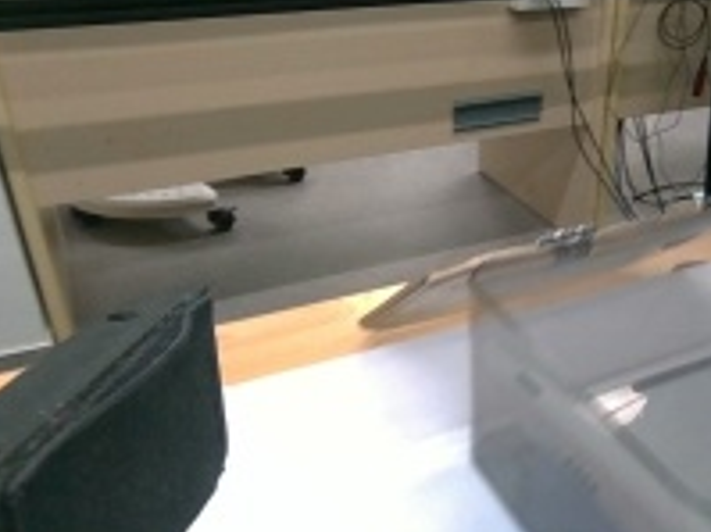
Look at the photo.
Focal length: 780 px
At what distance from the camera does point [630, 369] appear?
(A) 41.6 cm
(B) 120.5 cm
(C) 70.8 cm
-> (A)
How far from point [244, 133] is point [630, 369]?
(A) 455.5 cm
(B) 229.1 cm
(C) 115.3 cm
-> (C)
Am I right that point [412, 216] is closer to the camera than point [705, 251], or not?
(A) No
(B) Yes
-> (A)
